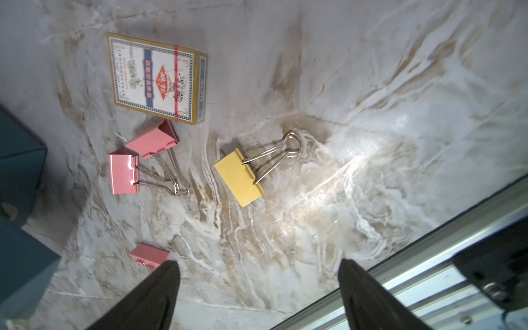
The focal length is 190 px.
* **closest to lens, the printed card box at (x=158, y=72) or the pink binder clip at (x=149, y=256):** The printed card box.
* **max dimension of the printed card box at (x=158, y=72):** 3 inches.
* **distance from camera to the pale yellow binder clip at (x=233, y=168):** 7 inches.
